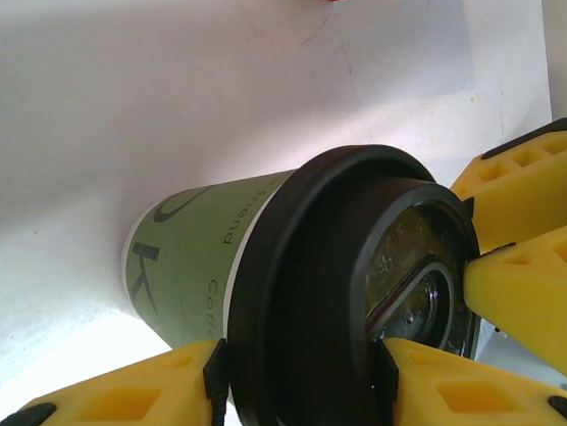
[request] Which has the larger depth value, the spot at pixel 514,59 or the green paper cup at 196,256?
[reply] The spot at pixel 514,59.
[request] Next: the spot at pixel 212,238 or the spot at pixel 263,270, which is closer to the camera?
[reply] The spot at pixel 263,270.
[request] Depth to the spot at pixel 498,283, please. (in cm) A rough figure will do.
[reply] About 10 centimeters.
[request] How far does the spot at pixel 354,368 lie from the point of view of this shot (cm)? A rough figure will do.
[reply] About 7 centimeters.
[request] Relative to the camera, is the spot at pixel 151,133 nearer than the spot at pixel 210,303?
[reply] No.
